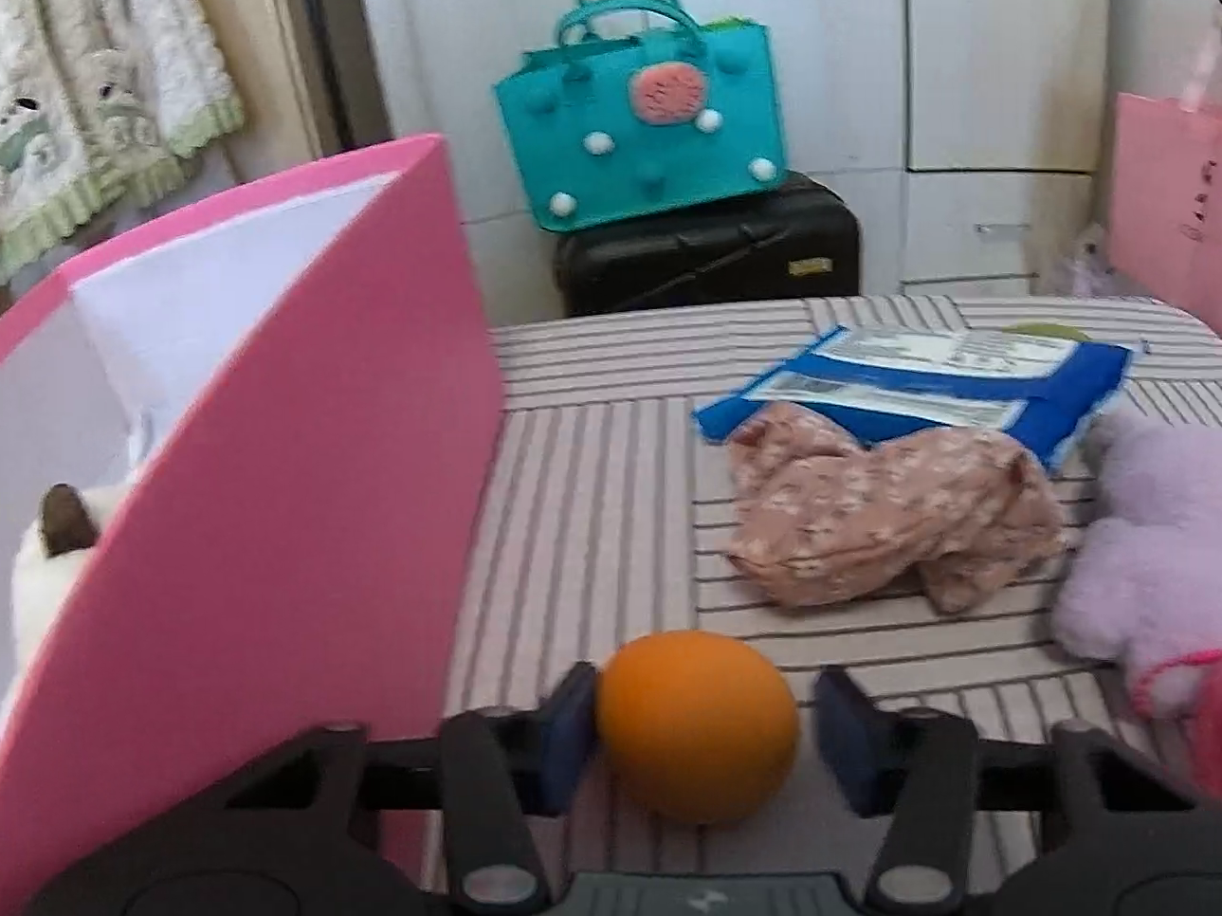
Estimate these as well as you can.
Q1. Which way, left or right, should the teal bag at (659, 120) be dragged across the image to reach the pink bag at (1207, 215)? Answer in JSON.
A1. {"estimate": "right"}

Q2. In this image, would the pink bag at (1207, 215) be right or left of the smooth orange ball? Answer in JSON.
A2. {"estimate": "right"}

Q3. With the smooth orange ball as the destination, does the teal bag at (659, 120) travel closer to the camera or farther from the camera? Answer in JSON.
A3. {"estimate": "closer"}

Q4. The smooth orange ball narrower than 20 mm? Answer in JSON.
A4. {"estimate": false}

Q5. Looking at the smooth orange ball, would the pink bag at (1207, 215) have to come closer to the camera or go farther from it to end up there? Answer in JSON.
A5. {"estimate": "closer"}

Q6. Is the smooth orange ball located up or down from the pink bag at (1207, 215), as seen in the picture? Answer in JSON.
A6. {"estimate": "down"}

